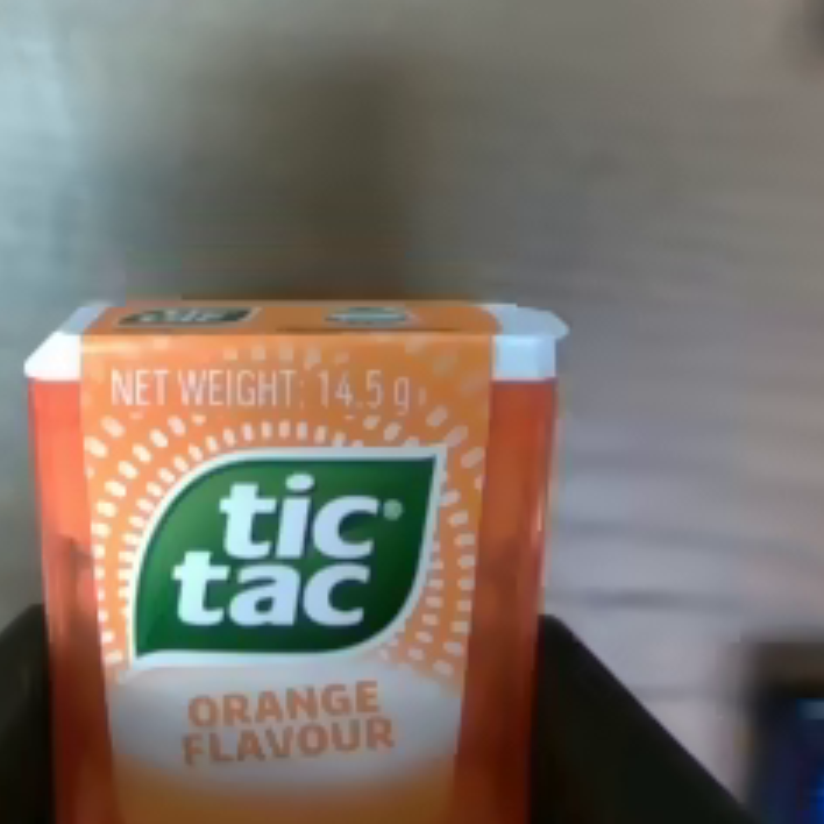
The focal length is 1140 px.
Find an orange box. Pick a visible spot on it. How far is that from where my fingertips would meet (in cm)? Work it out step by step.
Where the fingertips would meet: pixel (271, 687), depth ≈ 9.6 cm
Orange box: pixel (288, 445), depth ≈ 7.4 cm
Ahead = object depth - fingertip depth = 7.4 - 9.6 = -2.2 cm
Right of the fingertips ≈ 0.1 cm
Down from the fingertips ≈ -2.4 cm
Distance = sqrt(ahead^2 + right^2 + down^2) = sqrt((-2.2)^2 + 0.1^2 + (-2.4)^2) = 3.3 cm
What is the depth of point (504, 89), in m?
0.14
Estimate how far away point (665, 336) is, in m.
0.14
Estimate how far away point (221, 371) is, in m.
0.07
